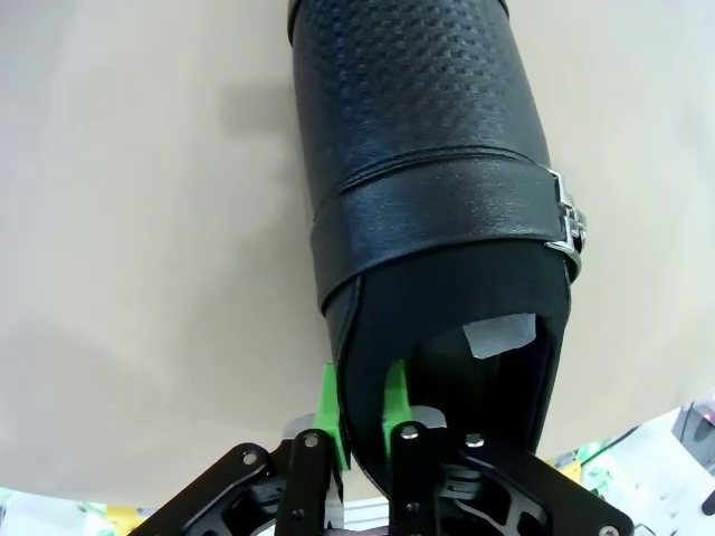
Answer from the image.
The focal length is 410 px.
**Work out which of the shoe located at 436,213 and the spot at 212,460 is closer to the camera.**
shoe located at 436,213

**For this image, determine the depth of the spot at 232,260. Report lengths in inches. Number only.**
6.9

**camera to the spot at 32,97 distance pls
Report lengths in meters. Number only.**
0.130

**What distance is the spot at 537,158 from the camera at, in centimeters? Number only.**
10.7

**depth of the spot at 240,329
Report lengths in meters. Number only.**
0.188

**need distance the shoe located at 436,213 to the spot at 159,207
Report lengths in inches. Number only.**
5.0

